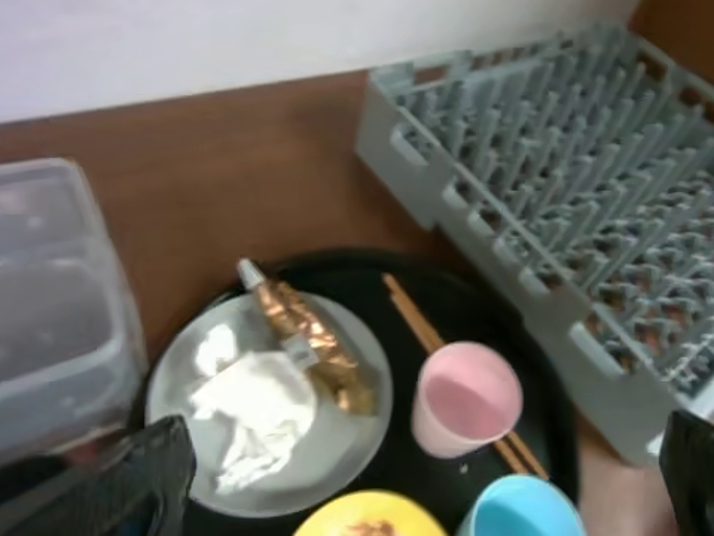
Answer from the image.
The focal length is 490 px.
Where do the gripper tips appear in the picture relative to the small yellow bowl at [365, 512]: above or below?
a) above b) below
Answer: a
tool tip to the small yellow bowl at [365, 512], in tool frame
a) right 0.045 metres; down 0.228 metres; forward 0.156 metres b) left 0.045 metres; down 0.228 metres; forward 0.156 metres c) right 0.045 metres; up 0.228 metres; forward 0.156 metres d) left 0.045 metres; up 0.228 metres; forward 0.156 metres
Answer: b
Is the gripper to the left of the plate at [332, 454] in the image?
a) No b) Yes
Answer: a
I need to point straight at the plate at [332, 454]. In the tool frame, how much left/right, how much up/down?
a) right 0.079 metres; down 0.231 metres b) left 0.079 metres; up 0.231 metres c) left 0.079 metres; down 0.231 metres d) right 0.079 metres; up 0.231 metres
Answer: c
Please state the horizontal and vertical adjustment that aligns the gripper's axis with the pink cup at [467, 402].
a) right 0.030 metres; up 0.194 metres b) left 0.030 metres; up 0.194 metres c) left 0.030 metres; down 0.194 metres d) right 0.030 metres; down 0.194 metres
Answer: d
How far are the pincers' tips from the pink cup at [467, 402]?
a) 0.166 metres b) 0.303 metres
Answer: b
